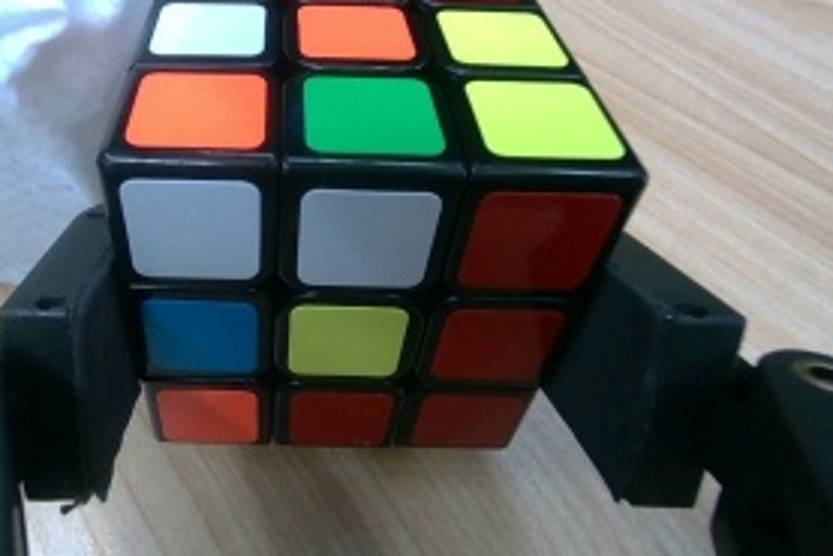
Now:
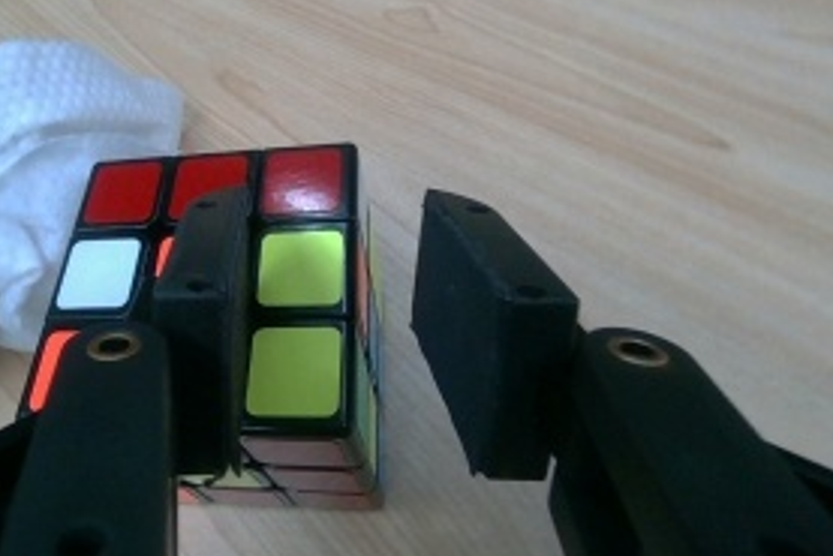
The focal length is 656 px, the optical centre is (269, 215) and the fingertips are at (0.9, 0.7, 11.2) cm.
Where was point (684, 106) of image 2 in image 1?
[818, 150]
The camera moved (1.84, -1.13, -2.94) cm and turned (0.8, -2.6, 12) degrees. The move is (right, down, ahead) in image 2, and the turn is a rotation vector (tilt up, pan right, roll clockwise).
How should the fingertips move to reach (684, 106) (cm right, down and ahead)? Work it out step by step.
Match in image 1: (818, 150)
Lens distortion: small
Without the rotation = (818, 150) rotated by (-0.8, 2.6, -12) degrees = (843, 37)
Disparity in x = 843 - 684 = 159 px
Pixels from centre = 843 - 269 = 574 px
Depth = (focal length * move right - pixels from centre * move ahead) / disparity = (656 * 1.84 - 574 * (-2.94)) / 159 = (1207.04 - (-1687.56)) / 159 = 2894.6 / 159 = 18.2 cm
Right of the camera = (x - centre x) * depth / focal length = (684 - 269) * 18.2 / 656 = 11.5 cm
Down from the camera = (y - centre y) * depth / focal length = (106 - 215) * 18.2 / 656 = -3.0 cm
From the fingertips = (right, down, depth) - fingertips = (11.5, -3.0, 18.2) - (0.9, 0.7, 11.2) = (10.6, -3.7, 7.0) cm
Between the fingers? no
